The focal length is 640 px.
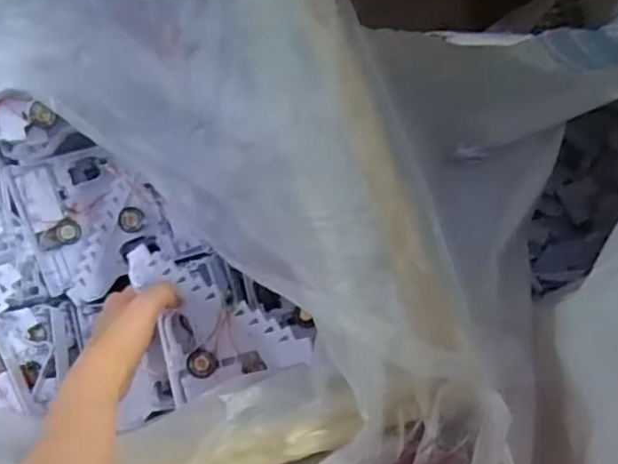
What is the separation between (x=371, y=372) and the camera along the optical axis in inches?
16.48

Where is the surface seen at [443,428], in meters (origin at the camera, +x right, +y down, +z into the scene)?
(0.080, 0.117, 0.378)

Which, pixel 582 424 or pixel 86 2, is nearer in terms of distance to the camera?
pixel 582 424

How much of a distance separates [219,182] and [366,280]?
13.8 cm

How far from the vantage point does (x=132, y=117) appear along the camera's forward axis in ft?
1.68

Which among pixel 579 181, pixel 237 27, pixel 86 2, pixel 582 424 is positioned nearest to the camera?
pixel 582 424

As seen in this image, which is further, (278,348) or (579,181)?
(579,181)

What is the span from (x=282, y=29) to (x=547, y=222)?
0.42 m

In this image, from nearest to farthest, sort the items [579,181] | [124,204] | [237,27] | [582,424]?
[582,424] < [237,27] < [124,204] < [579,181]

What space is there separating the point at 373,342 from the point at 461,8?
2.160ft

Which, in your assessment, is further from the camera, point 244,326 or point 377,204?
point 244,326

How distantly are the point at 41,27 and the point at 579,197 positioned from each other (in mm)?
571

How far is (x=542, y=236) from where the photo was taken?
0.74 metres

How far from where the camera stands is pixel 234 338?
55.4 cm

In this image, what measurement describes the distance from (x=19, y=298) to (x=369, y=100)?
1.312 ft

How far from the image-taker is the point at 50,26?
52.1 centimetres

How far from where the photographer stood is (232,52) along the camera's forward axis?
47.0 cm

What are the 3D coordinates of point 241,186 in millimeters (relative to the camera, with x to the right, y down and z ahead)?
(-50, -33, 472)

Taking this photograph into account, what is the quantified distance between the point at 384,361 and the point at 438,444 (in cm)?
6.2

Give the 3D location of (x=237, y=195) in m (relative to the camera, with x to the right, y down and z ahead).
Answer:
(-0.053, -0.027, 0.474)

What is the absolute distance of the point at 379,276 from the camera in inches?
16.22

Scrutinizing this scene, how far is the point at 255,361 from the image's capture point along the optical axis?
0.56 meters

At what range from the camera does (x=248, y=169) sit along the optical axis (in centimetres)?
46.8
